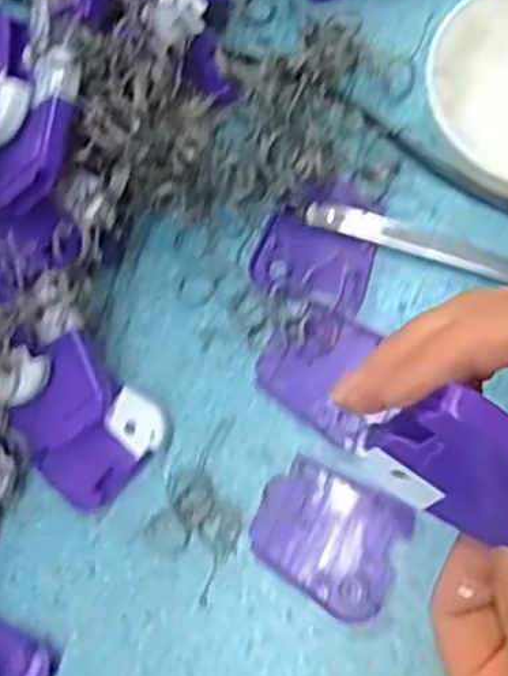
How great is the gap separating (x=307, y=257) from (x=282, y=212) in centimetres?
2.4

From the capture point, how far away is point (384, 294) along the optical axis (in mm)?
361

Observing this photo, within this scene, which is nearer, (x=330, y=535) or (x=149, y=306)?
(x=330, y=535)

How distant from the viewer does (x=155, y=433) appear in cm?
34.4

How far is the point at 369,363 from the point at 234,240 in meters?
0.162

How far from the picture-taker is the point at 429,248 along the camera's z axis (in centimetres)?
35.7

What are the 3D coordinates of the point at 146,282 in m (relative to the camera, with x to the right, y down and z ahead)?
(-0.048, -0.025, 0.375)

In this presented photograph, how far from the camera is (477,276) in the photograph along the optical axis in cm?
35.2

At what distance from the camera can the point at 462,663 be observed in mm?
251

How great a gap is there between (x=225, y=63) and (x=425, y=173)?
10.2cm

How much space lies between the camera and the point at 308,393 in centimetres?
35.0

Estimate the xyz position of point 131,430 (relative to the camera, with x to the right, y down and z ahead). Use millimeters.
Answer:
(-51, 38, 345)

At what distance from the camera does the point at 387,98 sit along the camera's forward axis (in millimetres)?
382

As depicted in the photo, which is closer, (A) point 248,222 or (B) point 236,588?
(B) point 236,588

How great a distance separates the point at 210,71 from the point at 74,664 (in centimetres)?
25.3

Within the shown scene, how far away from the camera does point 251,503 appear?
34.4 centimetres

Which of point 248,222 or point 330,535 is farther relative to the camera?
point 248,222

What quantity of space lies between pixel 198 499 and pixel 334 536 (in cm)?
5.9

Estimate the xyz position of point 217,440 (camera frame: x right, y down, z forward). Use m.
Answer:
(-0.016, 0.044, 0.353)

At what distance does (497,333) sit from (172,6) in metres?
0.215

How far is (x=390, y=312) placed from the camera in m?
0.360
